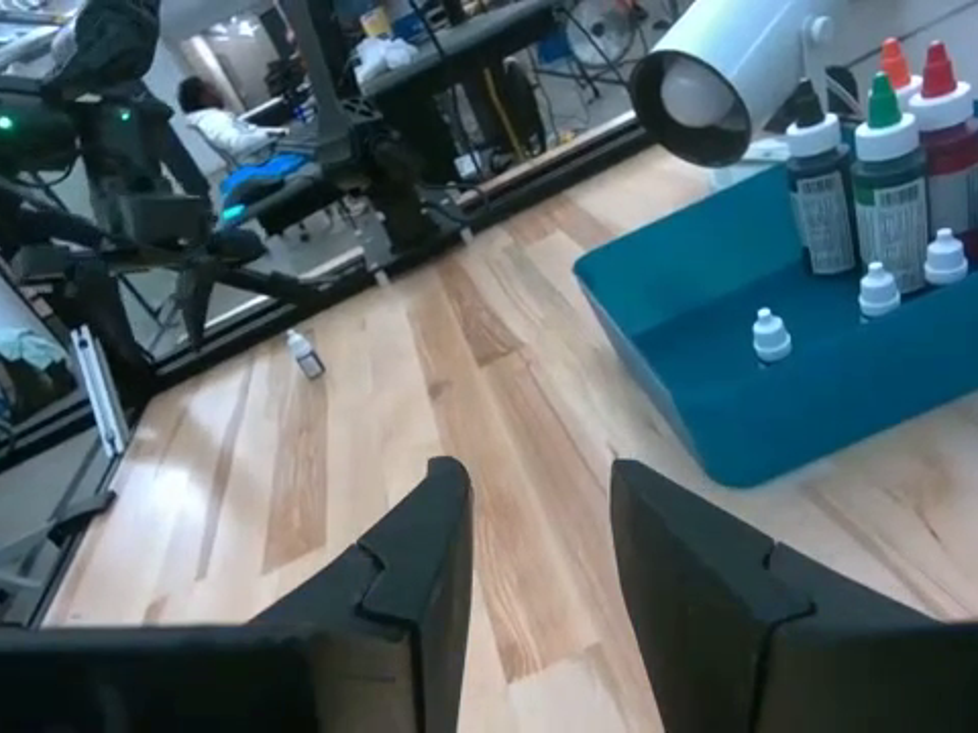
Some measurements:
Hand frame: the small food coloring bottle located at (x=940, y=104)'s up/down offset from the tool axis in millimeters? Up: 65 mm.
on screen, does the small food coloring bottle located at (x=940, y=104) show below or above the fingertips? Above.
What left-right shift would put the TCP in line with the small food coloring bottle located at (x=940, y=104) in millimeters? Right: 220 mm.
